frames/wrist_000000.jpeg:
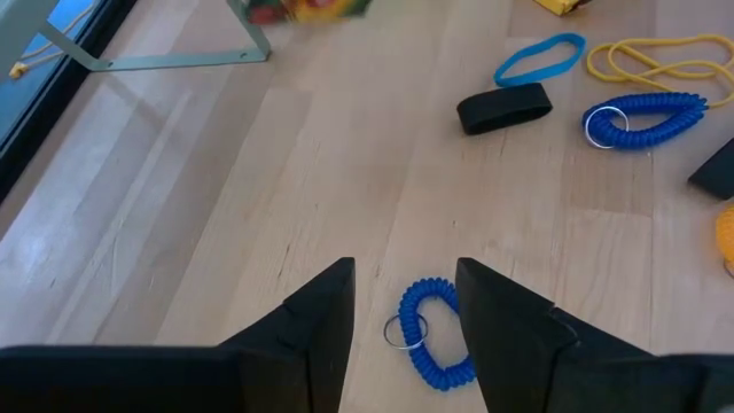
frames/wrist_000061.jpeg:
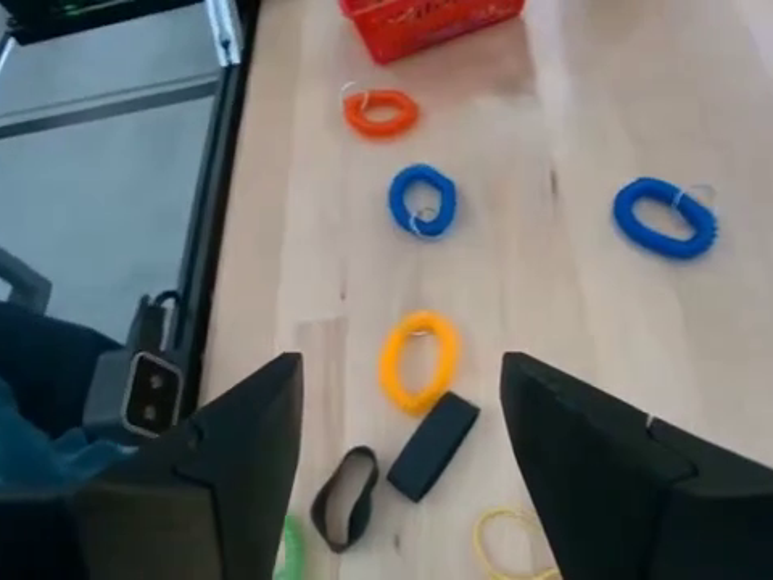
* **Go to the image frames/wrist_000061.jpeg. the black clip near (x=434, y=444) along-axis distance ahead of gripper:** 12.8 cm
